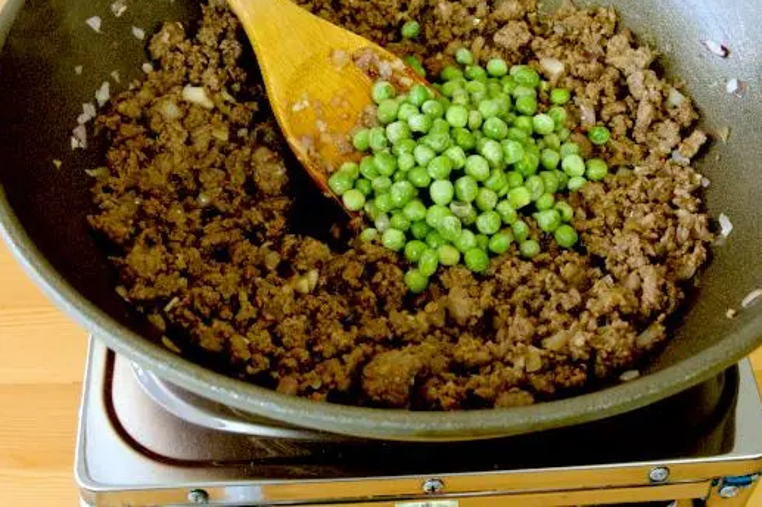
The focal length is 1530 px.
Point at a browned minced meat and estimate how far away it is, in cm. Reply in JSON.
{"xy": [347, 291], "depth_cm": 57.0}
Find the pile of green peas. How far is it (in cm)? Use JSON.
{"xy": [467, 167], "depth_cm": 61.2}
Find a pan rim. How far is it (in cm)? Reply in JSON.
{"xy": [404, 420], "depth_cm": 45.4}
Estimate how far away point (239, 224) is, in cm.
58.4
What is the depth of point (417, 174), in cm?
61.2
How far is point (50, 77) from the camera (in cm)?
56.3
